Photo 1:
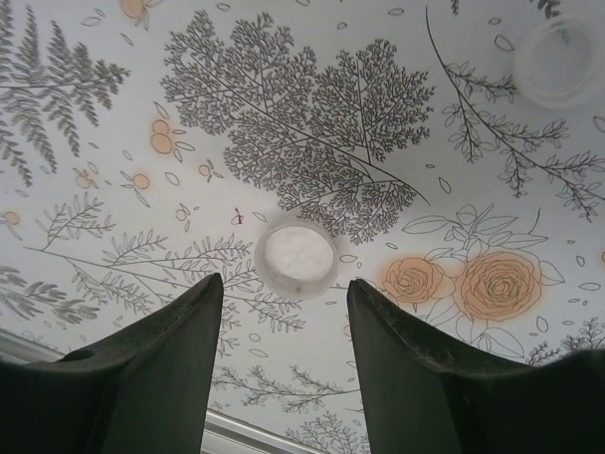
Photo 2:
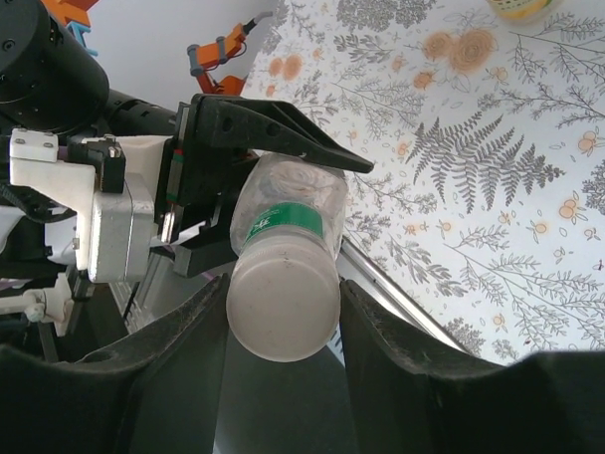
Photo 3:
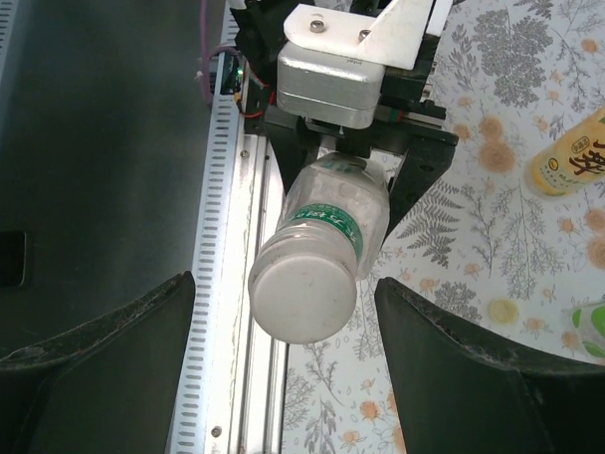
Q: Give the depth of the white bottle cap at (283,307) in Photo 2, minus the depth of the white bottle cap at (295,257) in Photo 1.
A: -7.0 cm
